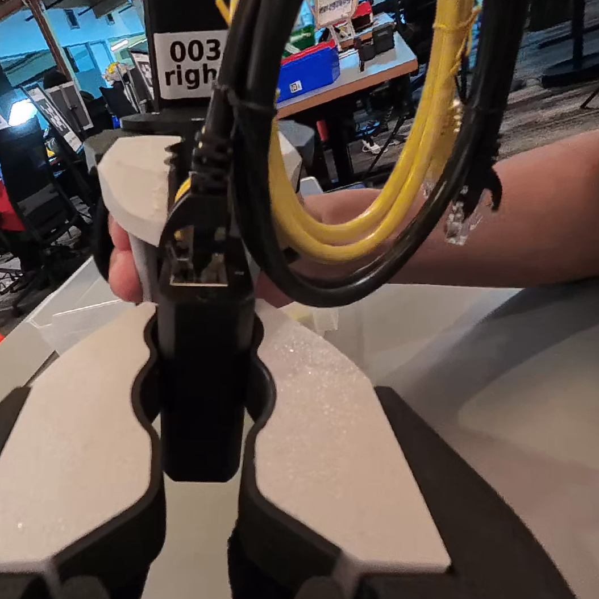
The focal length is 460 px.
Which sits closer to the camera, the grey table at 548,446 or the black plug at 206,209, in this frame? The black plug
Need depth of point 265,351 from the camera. 4.1 inches
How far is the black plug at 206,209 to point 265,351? 1.3 inches
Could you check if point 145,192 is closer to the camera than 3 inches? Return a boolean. False
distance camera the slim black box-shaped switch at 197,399 4.0 inches
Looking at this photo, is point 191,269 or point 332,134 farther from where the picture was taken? Point 332,134
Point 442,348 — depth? 15.3 inches
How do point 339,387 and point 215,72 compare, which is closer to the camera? Point 339,387
